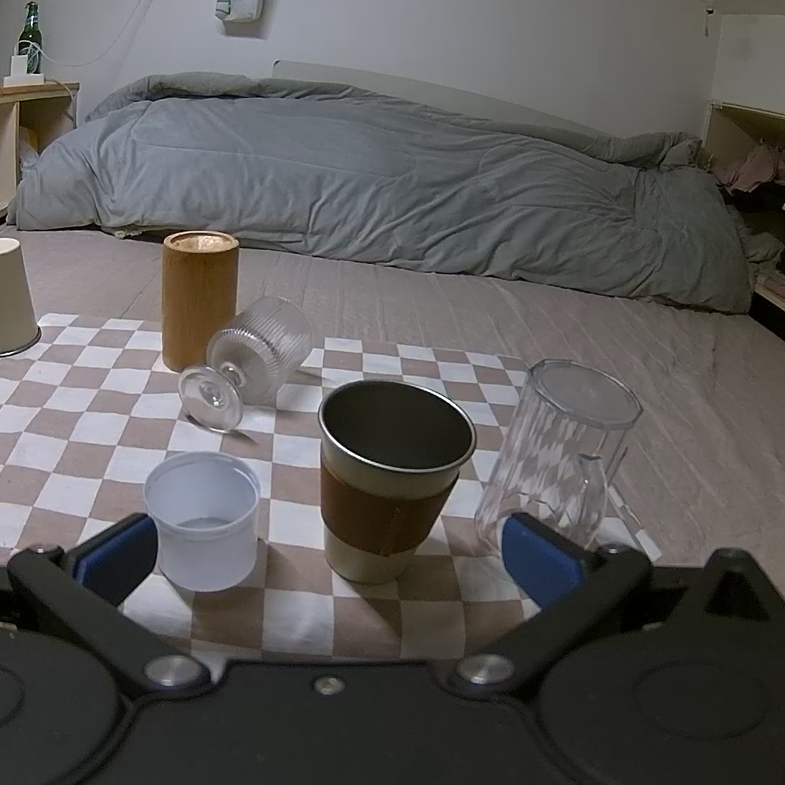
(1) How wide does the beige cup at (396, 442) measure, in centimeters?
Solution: 7.1 cm
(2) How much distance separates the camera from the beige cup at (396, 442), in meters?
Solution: 0.314 m
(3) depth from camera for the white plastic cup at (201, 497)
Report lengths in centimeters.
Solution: 31.2 cm
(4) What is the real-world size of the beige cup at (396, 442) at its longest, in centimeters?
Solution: 11.4 cm
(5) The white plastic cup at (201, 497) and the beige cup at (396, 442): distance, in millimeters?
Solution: 122 mm
